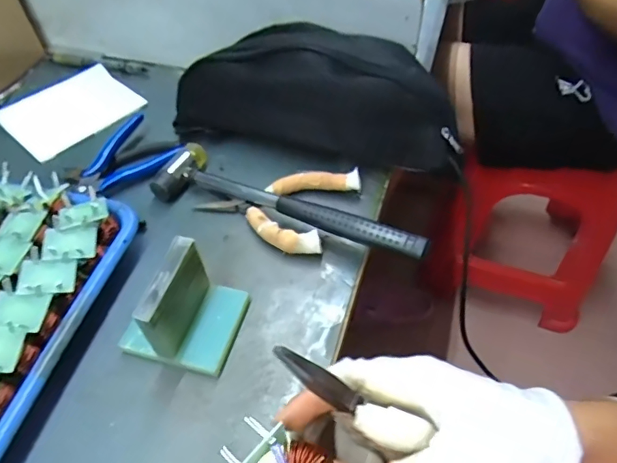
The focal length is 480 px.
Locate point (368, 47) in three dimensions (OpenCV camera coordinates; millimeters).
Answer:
(53, -164, 425)

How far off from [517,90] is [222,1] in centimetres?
56.0

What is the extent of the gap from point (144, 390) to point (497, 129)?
30.55 inches

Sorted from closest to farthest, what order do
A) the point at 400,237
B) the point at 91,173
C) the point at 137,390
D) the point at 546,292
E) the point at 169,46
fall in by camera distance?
the point at 137,390 < the point at 400,237 < the point at 91,173 < the point at 169,46 < the point at 546,292

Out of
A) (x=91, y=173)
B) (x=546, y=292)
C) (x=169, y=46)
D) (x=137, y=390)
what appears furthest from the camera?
(x=546, y=292)

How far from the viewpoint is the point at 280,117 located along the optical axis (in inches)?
17.70

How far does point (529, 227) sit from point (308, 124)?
117.5 cm

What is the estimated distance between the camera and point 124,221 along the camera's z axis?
39.0 cm

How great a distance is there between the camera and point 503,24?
3.151ft

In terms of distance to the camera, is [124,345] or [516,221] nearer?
[124,345]

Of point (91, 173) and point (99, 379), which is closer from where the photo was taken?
point (99, 379)

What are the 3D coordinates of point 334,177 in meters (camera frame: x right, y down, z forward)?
(0.024, -0.049, 0.429)

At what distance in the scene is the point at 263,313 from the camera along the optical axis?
14.15 inches

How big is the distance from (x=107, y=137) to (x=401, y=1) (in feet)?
1.05

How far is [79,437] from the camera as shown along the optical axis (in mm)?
304

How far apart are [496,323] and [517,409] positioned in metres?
1.10

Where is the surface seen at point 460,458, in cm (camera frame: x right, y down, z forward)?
(6.8, 10.2, 21.3)

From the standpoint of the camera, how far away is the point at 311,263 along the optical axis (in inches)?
15.14

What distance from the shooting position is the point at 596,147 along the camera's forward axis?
0.82 meters

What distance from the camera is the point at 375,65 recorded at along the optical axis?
0.40m

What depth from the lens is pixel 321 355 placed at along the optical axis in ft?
1.10

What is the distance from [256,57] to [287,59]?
31 mm
